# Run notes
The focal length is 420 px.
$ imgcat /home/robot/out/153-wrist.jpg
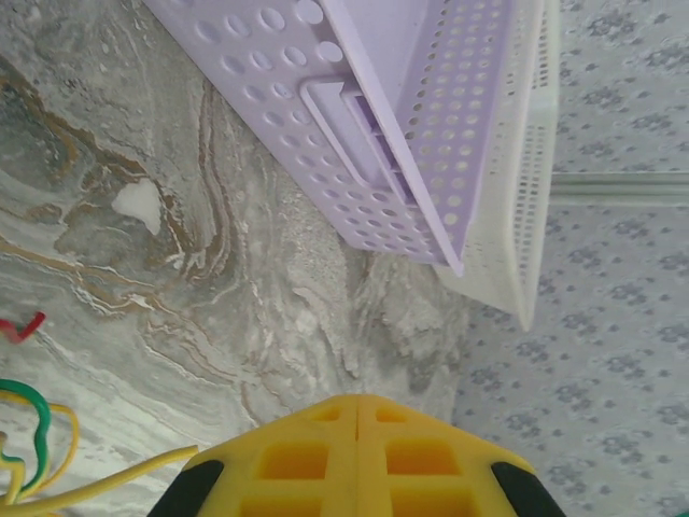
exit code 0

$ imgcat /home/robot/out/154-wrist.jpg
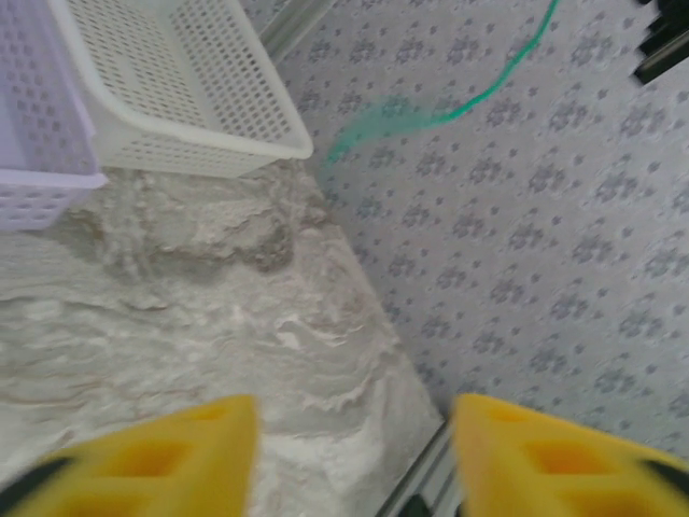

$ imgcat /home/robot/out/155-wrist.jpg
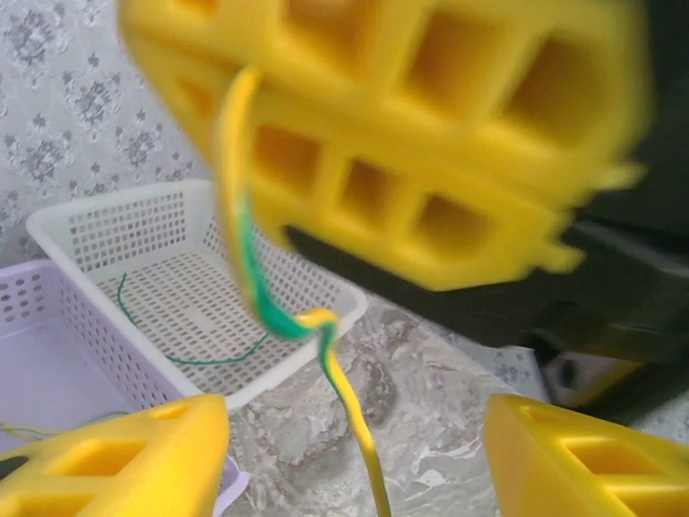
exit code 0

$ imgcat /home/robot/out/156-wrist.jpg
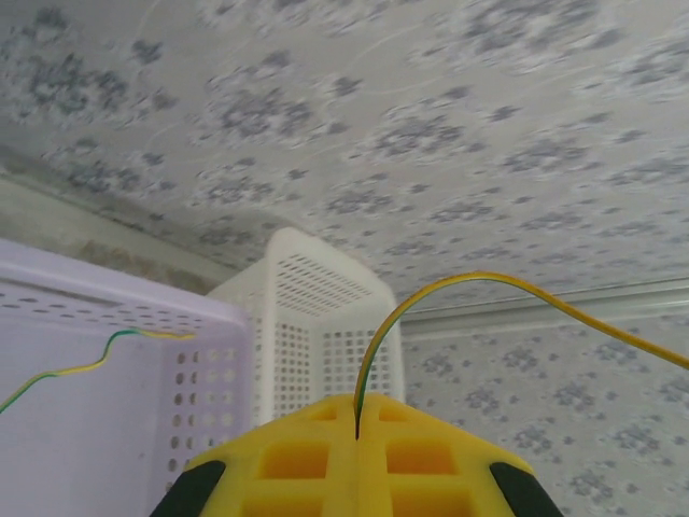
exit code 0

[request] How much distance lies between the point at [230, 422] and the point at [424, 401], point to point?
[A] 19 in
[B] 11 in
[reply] [A]
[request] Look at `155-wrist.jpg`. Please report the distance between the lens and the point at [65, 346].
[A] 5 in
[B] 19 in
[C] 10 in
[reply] [B]
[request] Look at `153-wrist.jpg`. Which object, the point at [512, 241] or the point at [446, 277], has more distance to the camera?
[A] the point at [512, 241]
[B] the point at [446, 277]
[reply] [B]
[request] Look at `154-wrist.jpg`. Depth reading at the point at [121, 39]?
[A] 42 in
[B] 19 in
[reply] [B]
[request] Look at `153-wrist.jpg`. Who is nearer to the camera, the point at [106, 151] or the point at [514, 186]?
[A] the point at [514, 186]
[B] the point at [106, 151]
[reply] [B]
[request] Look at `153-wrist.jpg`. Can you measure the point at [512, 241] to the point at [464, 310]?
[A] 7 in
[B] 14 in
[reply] [B]
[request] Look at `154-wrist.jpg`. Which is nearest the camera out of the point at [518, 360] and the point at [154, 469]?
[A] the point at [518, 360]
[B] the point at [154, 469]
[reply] [B]
